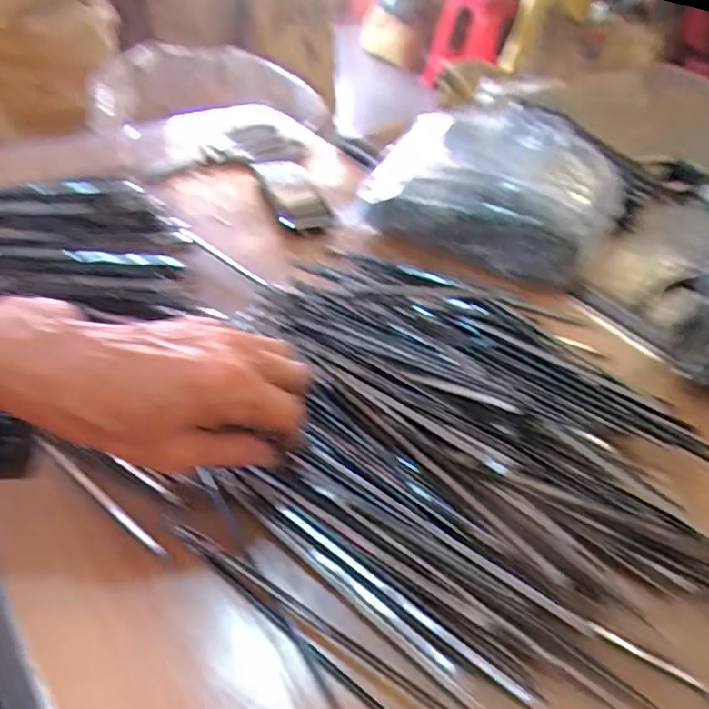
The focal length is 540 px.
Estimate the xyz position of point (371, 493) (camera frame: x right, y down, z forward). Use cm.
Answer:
(0.9, 7.8, 30.5)

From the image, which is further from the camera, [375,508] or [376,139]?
[376,139]

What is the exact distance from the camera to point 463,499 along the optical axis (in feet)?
0.982

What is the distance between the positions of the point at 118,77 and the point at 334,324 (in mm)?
726

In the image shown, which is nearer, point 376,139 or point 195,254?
point 195,254

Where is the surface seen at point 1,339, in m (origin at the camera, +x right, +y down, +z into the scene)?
(-0.146, -0.006, 0.225)

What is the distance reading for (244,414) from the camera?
24.7cm

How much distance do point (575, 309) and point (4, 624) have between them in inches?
17.89

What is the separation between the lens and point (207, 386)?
0.235m

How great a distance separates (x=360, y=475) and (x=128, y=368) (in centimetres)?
14.2

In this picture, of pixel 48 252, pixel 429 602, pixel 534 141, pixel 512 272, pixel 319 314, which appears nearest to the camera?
pixel 429 602

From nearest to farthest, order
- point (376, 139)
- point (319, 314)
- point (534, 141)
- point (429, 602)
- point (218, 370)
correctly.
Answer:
point (218, 370), point (429, 602), point (319, 314), point (534, 141), point (376, 139)

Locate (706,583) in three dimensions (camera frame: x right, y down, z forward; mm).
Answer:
(192, 125, 296)

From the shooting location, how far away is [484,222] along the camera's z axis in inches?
19.01

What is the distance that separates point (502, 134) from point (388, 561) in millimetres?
472

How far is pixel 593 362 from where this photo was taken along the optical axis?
43.4cm

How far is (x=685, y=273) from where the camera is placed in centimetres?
51.3

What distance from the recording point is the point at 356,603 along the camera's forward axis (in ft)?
0.900

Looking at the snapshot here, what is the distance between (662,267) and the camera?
52.3 centimetres

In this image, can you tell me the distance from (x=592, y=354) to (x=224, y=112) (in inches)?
20.21

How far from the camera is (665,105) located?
1.012 meters

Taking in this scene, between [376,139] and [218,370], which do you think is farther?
[376,139]

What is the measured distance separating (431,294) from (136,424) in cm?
26.3
